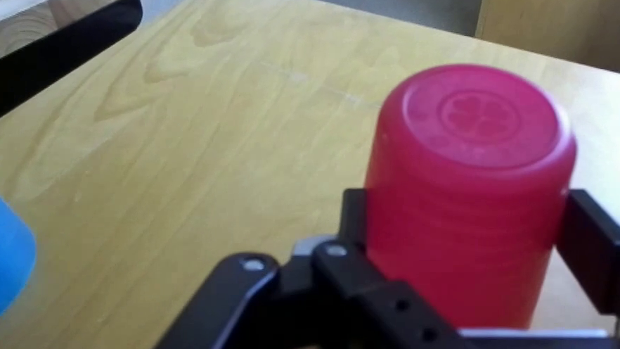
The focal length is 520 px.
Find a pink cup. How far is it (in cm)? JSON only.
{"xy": [472, 193], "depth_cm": 12.8}
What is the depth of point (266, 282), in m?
0.109
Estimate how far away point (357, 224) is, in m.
0.138
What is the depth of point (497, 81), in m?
0.152
